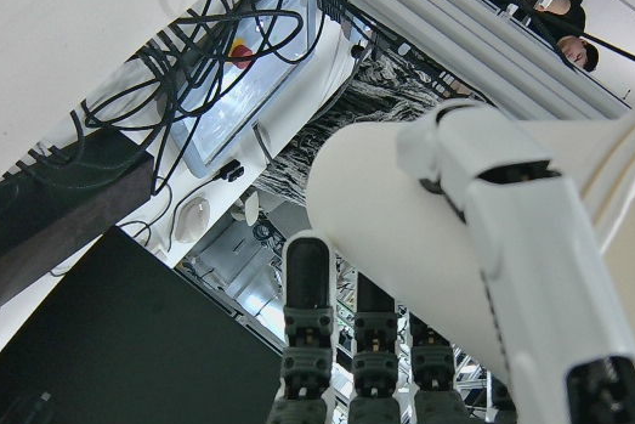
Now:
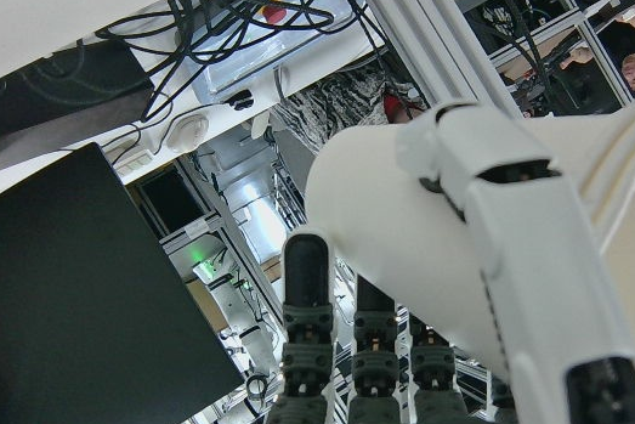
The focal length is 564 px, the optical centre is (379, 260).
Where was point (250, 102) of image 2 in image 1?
[241, 170]
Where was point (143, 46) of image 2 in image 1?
[131, 126]
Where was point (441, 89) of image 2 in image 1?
[429, 31]
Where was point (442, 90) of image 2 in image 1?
[431, 32]
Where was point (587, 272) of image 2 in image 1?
moved
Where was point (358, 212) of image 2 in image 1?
moved
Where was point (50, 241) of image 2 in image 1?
[101, 332]
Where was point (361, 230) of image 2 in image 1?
moved
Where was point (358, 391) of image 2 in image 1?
on the gripper
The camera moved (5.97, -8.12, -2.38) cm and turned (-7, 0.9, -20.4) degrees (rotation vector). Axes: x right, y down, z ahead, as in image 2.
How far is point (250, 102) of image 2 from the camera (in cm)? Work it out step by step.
In image 1: (241, 170)
Lens distortion: small
Corrected for the turn = (241, 170) rotated by (7, -0.9, 20.4) degrees = (281, 52)
Parallax in y = 52 - 102 = -50 px
Pixels from centre = 52 - 260 = -208 px
Depth = (focal length * move down - pixels from centre * move ahead) / parallax = (564 * (-8.12) - (-208) * (-2.38)) / (-50) = (-4579.68 - 495.04) / (-50) = -5074.72 / (-50) = 101.5 cm
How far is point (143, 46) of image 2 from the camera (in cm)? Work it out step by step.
In image 1: (131, 126)
Lens distortion: small
Corrected for the turn = (131, 126) rotated by (7, -0.9, 20.4) degrees = (187, -35)
Parallax in y = -35 - 46 = -81 px
Pixels from centre = -35 - 260 = -295 px
Depth = (focal length * move down - pixels from centre * move ahead) / parallax = (564 * (-8.12) - (-295) * (-2.38)) / (-81) = (-4579.68 - 702.1) / (-81) = -5281.78 / (-81) = 65.2 cm
